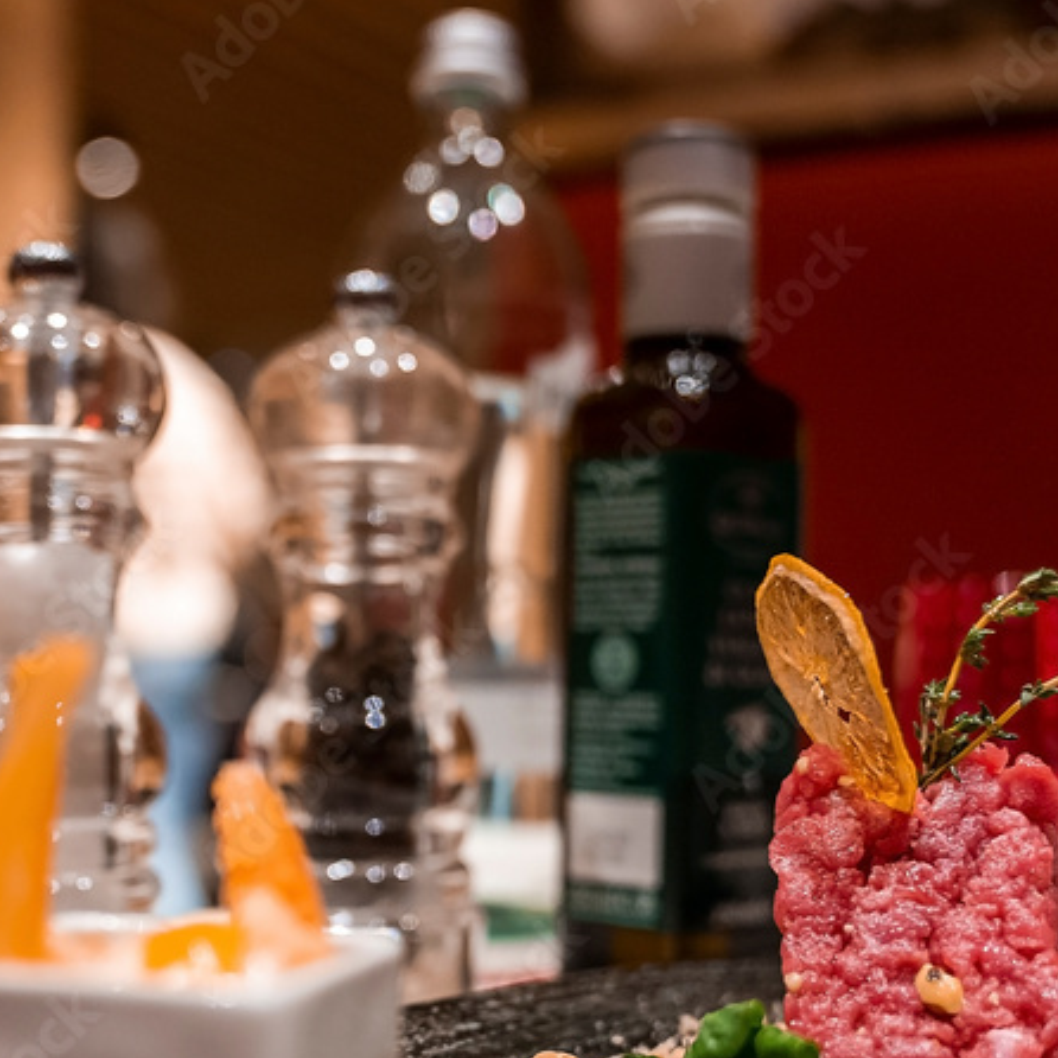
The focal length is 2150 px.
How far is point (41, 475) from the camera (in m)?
0.51
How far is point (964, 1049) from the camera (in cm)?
36.3
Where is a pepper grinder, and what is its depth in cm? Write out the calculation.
Pixel: (368, 627)
Endpoints: (347, 278), (411, 997)
Size in pixels = sqrt((411 - 347)**2 + (997 - 278)**2) = 722 px
Actual size ~ 18.9 cm
Distance from the camera = focal length * actual size / size in pixels = 2150 * 18.9 / 722 = 56.3 cm
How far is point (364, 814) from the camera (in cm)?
55.1
